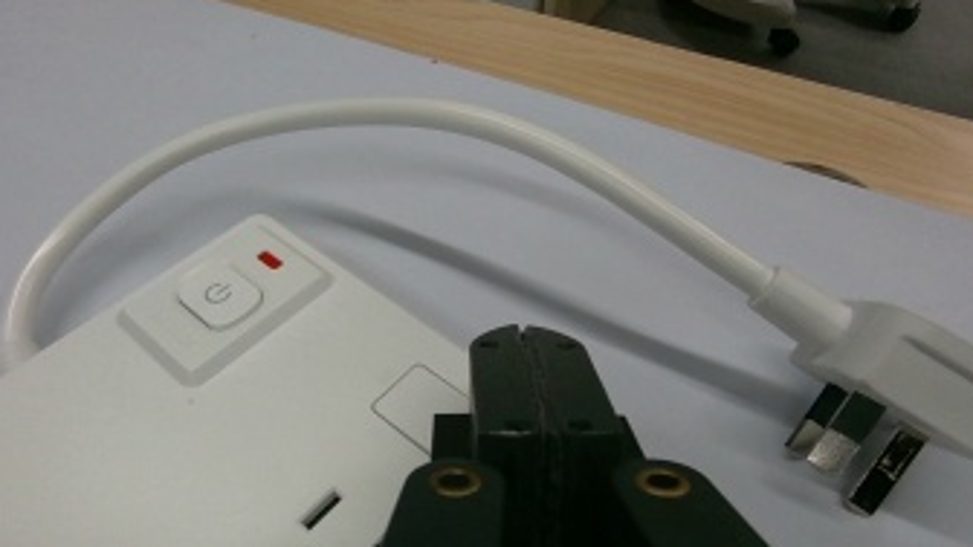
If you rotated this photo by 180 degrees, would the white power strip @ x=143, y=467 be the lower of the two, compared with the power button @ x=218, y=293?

No.

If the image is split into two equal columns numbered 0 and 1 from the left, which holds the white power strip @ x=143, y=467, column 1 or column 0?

Column 0.

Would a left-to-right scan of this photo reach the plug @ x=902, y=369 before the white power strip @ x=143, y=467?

No.

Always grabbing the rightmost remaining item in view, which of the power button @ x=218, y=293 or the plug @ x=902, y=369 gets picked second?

The power button.

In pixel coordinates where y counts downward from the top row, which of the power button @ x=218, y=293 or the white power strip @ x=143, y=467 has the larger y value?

The white power strip.

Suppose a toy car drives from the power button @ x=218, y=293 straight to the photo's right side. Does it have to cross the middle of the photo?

Yes.

